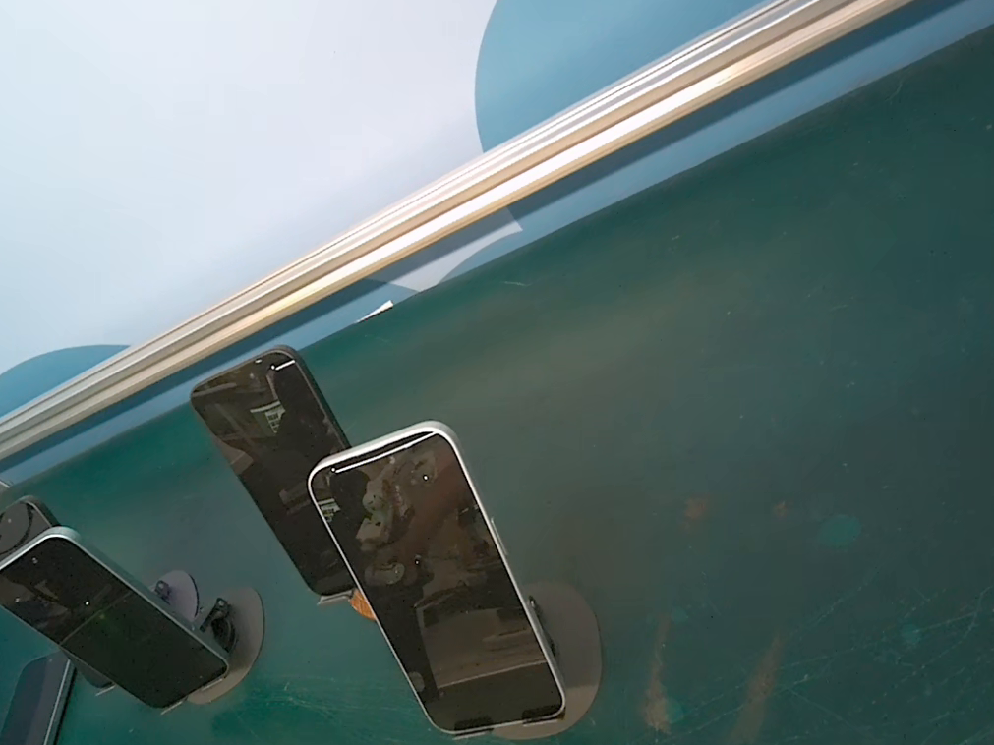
Question: If an outpainting tool extended the scene outward past the white-rimmed phone located at <61, 592>, away from the dark phone located at <263, 411>, which border would grow, left or right?
Answer: left

Question: If a vertical line swept across the image from right to left, which would it hit last: the dark phone located at <263, 411> or the white-rimmed phone located at <61, 592>?
Answer: the white-rimmed phone

